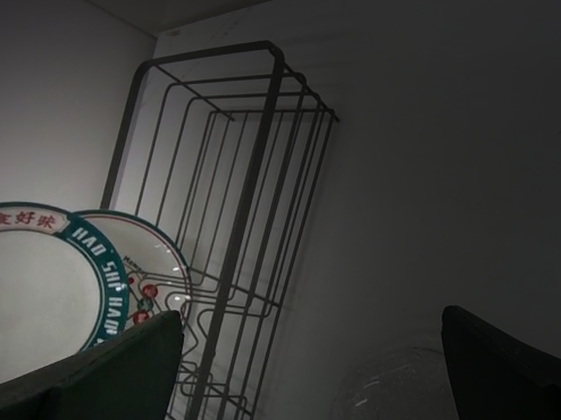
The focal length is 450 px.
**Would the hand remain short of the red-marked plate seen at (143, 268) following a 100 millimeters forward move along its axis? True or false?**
true

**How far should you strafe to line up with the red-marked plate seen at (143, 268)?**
194 millimeters to the left

